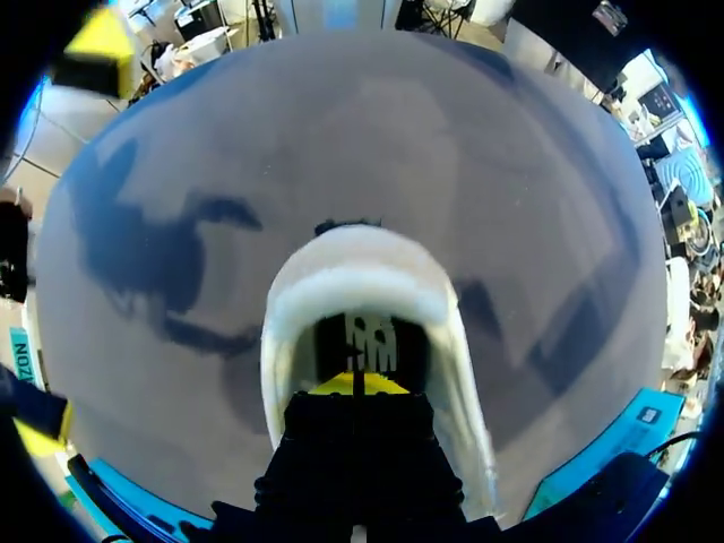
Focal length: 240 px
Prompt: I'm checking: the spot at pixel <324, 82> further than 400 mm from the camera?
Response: no

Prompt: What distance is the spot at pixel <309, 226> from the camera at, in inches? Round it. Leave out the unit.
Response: 7

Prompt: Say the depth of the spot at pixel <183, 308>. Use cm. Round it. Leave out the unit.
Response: 16

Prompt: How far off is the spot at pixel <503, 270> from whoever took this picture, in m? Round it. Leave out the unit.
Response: 0.17

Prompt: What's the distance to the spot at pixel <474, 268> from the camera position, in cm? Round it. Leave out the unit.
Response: 17

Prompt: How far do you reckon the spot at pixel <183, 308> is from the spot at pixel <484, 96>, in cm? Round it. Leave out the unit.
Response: 38

